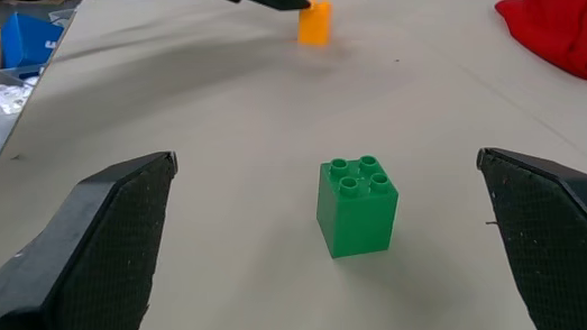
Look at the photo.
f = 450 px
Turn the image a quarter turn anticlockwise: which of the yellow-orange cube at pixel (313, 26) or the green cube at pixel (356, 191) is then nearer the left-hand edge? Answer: the yellow-orange cube
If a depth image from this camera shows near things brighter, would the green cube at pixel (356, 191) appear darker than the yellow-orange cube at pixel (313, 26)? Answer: no
